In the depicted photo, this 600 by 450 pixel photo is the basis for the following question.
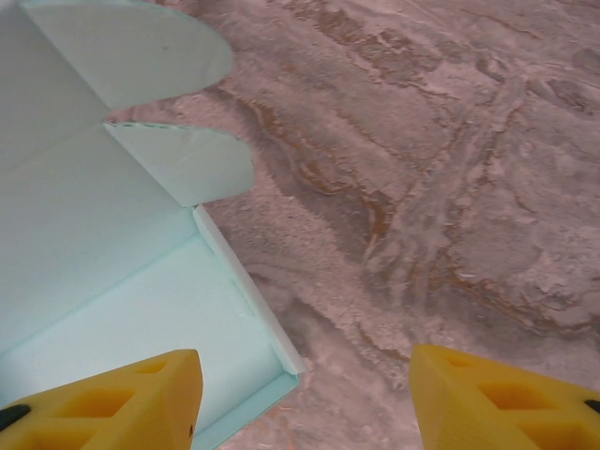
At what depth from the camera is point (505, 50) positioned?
27.7 centimetres

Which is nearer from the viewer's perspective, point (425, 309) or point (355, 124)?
point (425, 309)

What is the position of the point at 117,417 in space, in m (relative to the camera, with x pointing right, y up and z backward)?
(-0.031, -0.033, -0.061)

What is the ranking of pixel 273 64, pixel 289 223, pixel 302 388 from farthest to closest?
pixel 273 64 → pixel 289 223 → pixel 302 388

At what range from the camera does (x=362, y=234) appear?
0.235m

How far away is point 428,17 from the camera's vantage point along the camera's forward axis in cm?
28.0

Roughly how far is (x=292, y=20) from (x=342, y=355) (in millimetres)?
240

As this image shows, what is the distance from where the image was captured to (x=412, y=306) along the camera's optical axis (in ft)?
0.742

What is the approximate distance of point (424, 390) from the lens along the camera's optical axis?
8.5 cm

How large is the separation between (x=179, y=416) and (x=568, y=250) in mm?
261

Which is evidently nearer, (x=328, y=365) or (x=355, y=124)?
(x=328, y=365)

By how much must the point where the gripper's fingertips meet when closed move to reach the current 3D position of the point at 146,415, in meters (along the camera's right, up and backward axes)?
(-0.029, 0.001, 0.029)

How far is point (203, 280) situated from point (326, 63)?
0.575 ft

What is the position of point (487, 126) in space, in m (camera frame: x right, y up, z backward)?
(0.134, 0.071, -0.260)

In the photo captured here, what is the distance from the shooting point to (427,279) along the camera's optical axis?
0.757 ft

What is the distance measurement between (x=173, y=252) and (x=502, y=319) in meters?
0.207

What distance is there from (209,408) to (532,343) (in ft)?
0.651

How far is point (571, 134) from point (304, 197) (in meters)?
0.201

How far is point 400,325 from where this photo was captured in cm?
22.3

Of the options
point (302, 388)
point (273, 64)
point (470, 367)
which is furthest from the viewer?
point (273, 64)

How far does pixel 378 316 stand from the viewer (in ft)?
0.734

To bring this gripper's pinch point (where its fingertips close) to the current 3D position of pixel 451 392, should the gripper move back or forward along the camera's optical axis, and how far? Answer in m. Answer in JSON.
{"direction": "back", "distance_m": 0.024}

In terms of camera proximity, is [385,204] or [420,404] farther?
[385,204]

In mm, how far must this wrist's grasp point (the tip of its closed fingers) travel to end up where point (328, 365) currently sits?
131

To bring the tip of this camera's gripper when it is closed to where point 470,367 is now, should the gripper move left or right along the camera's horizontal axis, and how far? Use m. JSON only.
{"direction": "right", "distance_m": 0.035}

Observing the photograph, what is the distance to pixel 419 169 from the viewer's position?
24.9cm

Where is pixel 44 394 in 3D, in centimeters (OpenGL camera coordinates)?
(-4.9, -3.2, -6.9)
